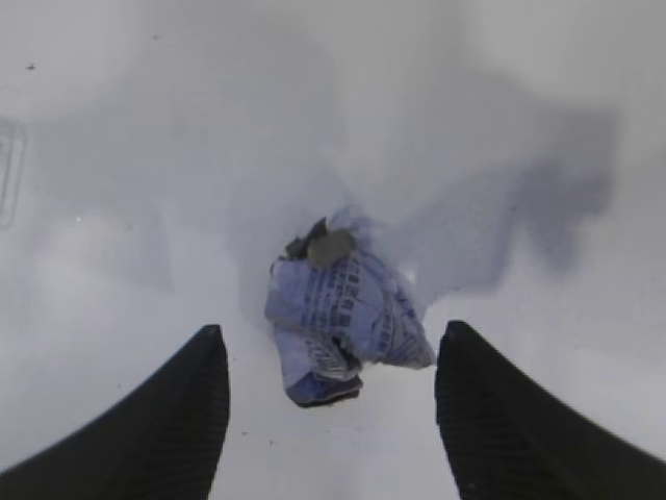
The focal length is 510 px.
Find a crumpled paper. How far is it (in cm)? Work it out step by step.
Position in the image: (344, 314)
Opposite edges: (309, 229), (360, 373)
Apparent size = √((360 - 309)² + (373 - 229)²) = 153 px
Real size ≈ 3.8 cm
Distance = focal length × real size / apparent size = 510 × 3.8 / 153 = 12.7 cm
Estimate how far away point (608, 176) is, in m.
0.137
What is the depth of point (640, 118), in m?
0.133
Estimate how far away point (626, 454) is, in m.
0.069
